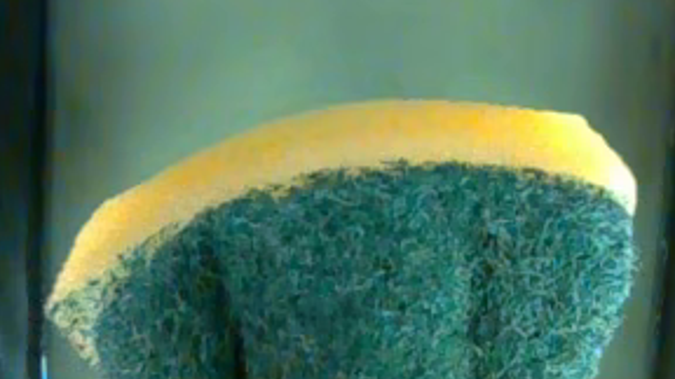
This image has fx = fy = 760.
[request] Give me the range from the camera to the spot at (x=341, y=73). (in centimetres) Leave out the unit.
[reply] 21.4
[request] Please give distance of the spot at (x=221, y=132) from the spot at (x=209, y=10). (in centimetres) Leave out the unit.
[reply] 3.3
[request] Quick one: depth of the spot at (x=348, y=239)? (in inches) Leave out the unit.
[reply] 2.8
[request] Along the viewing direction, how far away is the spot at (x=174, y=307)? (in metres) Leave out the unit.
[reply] 0.077
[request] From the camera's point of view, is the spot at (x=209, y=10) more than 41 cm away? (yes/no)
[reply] No.
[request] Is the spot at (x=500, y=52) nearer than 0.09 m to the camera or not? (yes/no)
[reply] No.
